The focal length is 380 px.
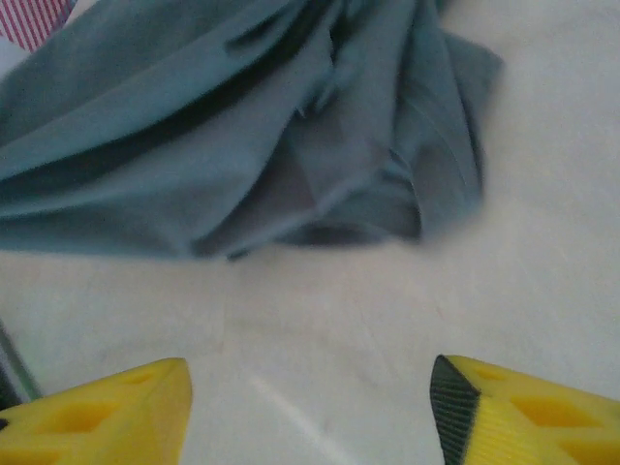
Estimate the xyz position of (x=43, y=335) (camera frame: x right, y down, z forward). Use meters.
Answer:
(-0.242, 0.094, 0.347)

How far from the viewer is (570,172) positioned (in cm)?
18.8

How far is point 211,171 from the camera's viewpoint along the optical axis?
189 mm

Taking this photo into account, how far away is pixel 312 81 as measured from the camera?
0.619 ft

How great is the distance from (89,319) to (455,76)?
33.2 centimetres

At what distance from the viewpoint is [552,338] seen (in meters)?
0.18

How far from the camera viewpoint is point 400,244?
21.8cm

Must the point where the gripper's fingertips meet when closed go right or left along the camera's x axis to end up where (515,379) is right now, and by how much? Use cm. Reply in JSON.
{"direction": "right", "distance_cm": 4.1}

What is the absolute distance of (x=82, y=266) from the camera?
342mm

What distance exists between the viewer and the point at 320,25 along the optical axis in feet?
0.63

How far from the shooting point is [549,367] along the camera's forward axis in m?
0.17

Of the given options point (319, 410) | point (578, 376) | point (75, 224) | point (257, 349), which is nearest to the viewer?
point (578, 376)

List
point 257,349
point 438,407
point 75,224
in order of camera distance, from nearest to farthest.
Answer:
point 438,407 < point 75,224 < point 257,349

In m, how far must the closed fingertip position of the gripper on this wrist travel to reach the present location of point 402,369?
0.13

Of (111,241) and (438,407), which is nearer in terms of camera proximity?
(438,407)

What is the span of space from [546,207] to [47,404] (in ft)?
0.69

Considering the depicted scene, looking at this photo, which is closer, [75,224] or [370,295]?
[75,224]

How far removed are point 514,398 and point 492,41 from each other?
21.8cm

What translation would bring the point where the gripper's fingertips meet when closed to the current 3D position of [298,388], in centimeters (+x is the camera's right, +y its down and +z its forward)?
(-0.5, 5.8, 13.4)

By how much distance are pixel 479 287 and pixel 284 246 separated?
0.12 meters

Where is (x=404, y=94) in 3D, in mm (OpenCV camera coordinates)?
(51, -72, 196)

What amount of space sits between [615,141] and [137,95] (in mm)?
229

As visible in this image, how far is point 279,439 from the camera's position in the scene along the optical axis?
0.23m

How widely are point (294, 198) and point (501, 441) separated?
6.04 inches

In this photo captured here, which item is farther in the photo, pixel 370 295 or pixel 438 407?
pixel 370 295

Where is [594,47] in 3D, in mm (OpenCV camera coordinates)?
(149, -96, 195)

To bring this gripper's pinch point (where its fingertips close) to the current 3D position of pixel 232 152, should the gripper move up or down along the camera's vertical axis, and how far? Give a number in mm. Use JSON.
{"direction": "up", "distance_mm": 75}
